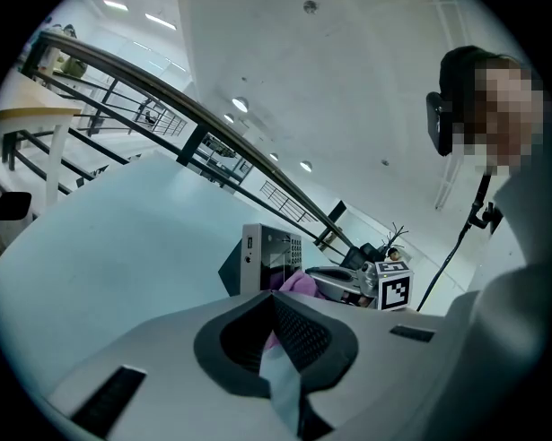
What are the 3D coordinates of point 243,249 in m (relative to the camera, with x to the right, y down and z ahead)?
(-0.041, 0.037, 0.166)

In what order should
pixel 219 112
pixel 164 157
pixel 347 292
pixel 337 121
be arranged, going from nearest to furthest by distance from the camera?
pixel 347 292 → pixel 164 157 → pixel 337 121 → pixel 219 112

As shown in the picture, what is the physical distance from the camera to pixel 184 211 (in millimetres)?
265

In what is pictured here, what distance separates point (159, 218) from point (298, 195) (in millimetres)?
874

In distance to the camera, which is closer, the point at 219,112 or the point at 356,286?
the point at 356,286

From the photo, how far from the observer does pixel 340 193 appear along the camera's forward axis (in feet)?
15.89

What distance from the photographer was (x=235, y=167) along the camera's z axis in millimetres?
7183

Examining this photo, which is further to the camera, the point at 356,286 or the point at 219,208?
the point at 219,208

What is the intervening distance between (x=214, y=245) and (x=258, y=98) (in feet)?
16.85

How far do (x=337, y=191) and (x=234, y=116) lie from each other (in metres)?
5.35

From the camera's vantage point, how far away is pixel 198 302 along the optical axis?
0.14m

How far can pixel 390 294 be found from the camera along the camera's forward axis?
0.16 metres

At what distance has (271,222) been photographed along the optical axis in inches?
29.49

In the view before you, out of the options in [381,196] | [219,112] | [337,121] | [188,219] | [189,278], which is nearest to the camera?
[189,278]

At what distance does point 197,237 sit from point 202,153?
24.734 feet

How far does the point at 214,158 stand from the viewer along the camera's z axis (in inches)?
253.34

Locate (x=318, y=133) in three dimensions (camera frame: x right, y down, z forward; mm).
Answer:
(1276, -2645, 3571)

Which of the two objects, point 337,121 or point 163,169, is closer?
point 163,169

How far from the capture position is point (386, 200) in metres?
3.48

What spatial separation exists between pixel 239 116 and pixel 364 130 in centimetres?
487.5

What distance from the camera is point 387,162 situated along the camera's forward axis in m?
2.65

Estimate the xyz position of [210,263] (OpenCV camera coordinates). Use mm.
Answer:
(-108, 72, 205)

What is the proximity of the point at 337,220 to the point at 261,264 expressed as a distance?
234.75 inches
